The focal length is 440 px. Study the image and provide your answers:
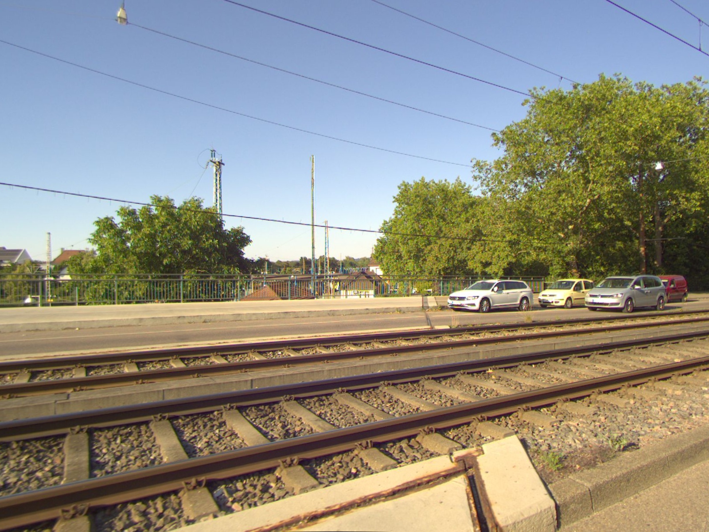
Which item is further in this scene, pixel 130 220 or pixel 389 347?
pixel 130 220

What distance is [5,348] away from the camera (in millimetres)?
8151

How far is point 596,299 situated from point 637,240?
80.9ft

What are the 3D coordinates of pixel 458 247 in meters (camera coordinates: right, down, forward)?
(8.57, -1.49, 36.42)

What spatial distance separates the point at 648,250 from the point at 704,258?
27.2 ft

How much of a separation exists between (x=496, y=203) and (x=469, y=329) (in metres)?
35.9

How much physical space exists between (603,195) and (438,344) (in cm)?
3192

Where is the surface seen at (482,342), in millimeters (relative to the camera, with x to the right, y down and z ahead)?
(2208, 1280, 7630)

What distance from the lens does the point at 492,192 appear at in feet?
119

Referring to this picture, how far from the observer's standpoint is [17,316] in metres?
12.3

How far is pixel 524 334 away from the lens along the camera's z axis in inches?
375

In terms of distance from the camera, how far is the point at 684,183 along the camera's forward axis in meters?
33.9

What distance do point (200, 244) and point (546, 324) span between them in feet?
59.3

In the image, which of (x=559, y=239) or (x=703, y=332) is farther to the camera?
(x=559, y=239)

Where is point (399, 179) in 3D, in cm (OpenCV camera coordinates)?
(679, -1252, 6648)

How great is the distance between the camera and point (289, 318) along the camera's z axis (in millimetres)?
14176

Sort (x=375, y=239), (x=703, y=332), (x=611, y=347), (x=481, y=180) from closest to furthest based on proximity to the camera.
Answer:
(x=611, y=347) → (x=703, y=332) → (x=481, y=180) → (x=375, y=239)

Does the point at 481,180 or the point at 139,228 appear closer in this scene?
the point at 139,228

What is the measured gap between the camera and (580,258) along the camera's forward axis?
36.8 metres

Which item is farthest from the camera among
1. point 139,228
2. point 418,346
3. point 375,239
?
point 375,239

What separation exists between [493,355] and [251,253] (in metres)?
22.0

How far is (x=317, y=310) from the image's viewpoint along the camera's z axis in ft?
57.4

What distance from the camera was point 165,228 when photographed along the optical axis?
22.2 m
